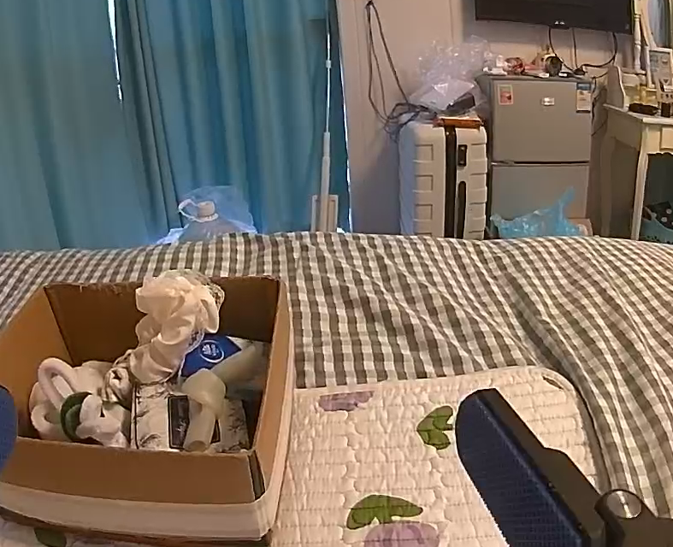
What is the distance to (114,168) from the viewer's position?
78.26 inches

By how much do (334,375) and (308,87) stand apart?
74.41 inches

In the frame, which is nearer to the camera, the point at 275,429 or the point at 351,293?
the point at 275,429

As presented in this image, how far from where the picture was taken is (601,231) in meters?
2.04

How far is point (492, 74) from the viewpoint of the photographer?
171.0cm

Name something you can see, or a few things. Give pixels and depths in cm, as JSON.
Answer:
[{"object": "brown cardboard box", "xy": [138, 478], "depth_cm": 26.8}, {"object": "grey checked cover", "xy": [540, 311], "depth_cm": 54.1}]

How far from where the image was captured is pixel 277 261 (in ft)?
2.03

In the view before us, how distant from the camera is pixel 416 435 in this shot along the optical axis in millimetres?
403

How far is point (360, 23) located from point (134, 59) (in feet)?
3.23

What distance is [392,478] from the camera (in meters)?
0.37

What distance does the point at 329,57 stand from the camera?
6.835ft

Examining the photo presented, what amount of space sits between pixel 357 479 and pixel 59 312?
0.29m

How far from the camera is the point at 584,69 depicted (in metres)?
1.93

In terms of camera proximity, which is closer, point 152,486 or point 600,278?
point 152,486

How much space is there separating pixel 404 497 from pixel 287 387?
0.12 metres

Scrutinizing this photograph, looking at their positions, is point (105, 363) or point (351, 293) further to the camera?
point (351, 293)

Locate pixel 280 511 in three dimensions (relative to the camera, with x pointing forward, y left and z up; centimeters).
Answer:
(34.9, 3.4, -17.0)

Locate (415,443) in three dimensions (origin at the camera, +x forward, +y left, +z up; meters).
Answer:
(0.397, -0.065, -0.132)
